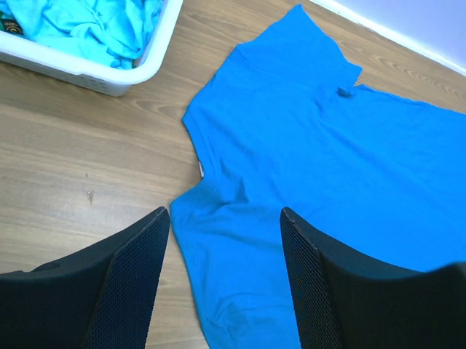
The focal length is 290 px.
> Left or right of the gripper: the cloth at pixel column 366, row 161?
Right
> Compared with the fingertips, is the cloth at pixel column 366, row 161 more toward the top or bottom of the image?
Top
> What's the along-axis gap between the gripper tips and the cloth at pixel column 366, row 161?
0.245 metres
